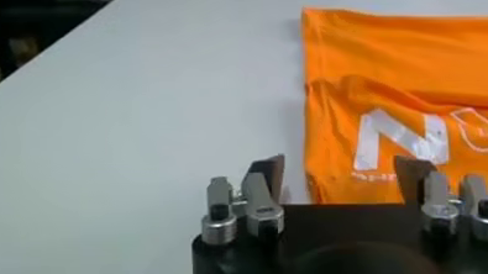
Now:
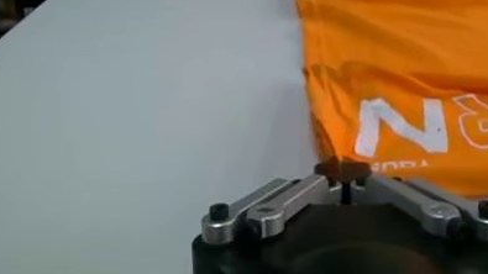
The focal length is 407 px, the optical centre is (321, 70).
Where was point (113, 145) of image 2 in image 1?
[80, 246]
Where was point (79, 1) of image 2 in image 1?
[79, 51]
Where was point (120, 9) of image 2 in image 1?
[122, 60]
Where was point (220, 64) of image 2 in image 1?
[230, 132]
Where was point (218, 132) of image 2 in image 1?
hidden
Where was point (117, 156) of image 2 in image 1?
[84, 264]
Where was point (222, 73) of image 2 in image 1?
[232, 144]
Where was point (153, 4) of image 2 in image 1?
[160, 55]
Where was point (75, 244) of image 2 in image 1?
out of view
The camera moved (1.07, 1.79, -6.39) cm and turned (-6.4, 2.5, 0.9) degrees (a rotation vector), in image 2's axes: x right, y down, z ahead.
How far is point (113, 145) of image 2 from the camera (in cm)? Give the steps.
In image 1: (80, 246)
Lens distortion: small
Without the rotation = (80, 246) rotated by (6.4, -2.5, -0.9) degrees = (69, 202)
Disparity in y = 202 − 145 = 57 px
Pixels from centre = 202 − 70 = 132 px
Depth = (focal length × move down − pixels from centre × move ahead) ÷ disparity = (407 × 1.79 − 132 × (-6.39)) ÷ 57 = (728.53 − (-843.48)) ÷ 57 = 1572.01 ÷ 57 = 27.6 cm
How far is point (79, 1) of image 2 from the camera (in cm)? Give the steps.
In image 1: (79, 51)
Lens distortion: small
Without the rotation = (79, 51) rotated by (6.4, -2.5, -0.9) degrees = (51, 8)
Disparity in x = 51 − 79 = -28 px
Pixels from centre = 51 − 321 = -270 px
Depth = (focal length × move right − pixels from centre × move ahead) ÷ disparity = (407 × 1.07 − (-270) × (-6.39)) ÷ (-28) = (435.49 − 1725.3) ÷ (-28) = -1289.81 ÷ (-28) = 46.1 cm
